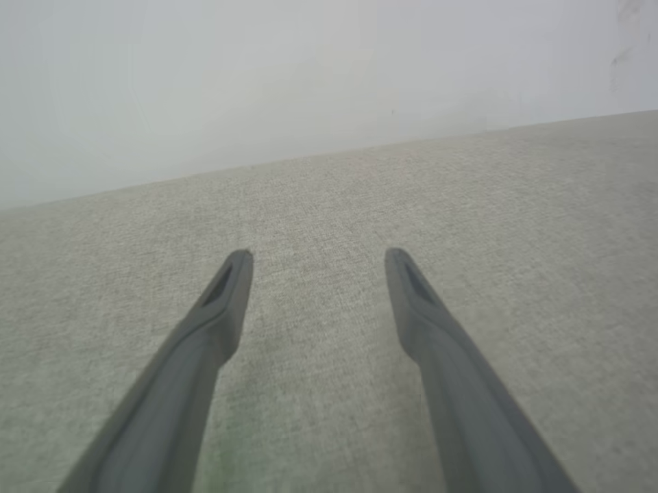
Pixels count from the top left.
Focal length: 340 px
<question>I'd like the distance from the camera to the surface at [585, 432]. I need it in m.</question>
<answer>0.100 m.</answer>
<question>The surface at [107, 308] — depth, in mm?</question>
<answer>152 mm.</answer>
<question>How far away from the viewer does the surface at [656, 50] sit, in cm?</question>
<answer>55.7 cm.</answer>
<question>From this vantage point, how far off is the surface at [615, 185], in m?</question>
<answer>0.218 m.</answer>
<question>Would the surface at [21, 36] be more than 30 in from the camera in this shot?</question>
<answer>No.</answer>
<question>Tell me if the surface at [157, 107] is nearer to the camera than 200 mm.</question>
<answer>No.</answer>
